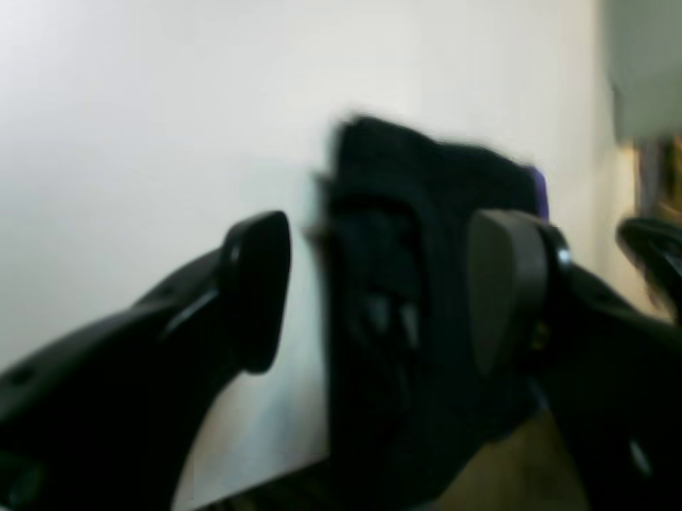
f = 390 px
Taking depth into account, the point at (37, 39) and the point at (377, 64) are 6.3 in apart.
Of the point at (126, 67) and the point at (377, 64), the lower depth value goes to the point at (126, 67).
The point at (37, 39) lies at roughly 5.6 in from the camera.
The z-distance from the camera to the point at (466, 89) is 11.2 in.
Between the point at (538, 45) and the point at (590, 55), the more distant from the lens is the point at (590, 55).
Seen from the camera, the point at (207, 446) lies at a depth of 6.8 in.
